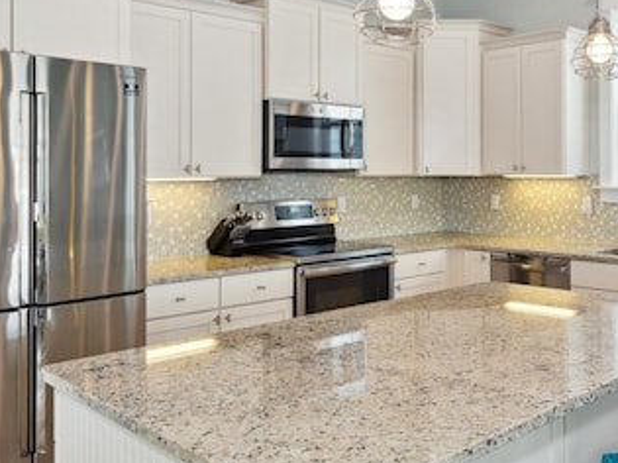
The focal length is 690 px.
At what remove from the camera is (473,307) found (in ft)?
8.04

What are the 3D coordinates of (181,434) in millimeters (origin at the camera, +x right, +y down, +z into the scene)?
(-224, 369, 1373)

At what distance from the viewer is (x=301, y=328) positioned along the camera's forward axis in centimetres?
223

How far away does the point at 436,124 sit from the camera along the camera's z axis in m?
4.83

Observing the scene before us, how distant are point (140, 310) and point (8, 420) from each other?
1.98 feet

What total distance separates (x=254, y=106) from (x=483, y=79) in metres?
1.75

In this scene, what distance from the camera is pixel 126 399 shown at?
1.59 m

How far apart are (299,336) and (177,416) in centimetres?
70

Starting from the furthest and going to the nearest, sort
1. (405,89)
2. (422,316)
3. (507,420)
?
(405,89) → (422,316) → (507,420)

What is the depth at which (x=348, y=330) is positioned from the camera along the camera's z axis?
2.18 meters

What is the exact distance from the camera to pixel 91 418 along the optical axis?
1749 mm

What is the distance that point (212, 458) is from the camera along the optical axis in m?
1.26

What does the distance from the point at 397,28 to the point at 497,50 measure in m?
2.84

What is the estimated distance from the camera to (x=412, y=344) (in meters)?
1.97

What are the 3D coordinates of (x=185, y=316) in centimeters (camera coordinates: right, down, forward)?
(-57, 40, 356)

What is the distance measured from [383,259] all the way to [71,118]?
6.77 feet

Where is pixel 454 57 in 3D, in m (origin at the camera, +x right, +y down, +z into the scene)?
(1.03, -1.24, 4.77)

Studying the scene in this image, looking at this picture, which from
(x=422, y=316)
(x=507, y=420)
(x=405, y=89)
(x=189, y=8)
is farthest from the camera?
(x=405, y=89)

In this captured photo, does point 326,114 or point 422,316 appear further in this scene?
point 326,114

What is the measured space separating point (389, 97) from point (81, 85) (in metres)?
2.33

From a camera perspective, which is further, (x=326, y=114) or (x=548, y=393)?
(x=326, y=114)

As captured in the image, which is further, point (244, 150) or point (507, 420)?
point (244, 150)

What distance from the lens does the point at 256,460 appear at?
1.24 m
